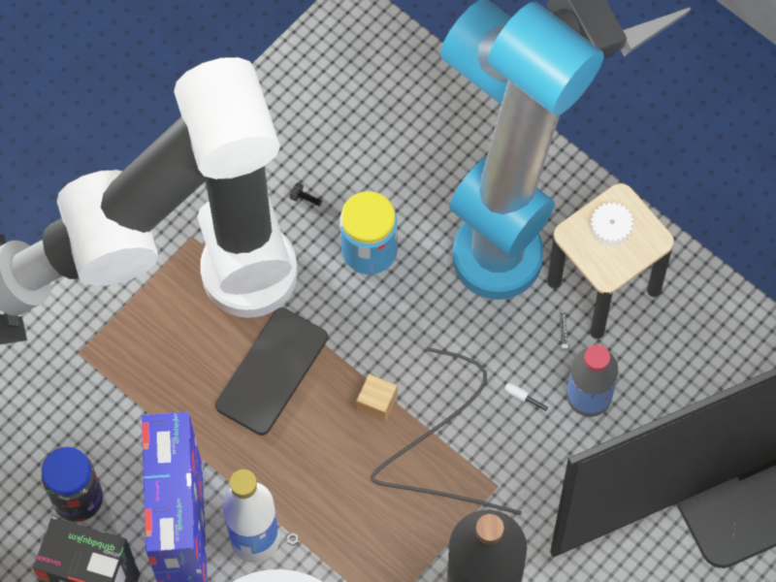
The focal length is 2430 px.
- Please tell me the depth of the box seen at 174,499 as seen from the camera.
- 2.78 metres
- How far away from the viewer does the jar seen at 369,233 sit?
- 3.00 metres
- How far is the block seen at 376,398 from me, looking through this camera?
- 3.00 metres
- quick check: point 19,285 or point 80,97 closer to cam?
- point 19,285
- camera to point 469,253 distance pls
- 3.07 metres
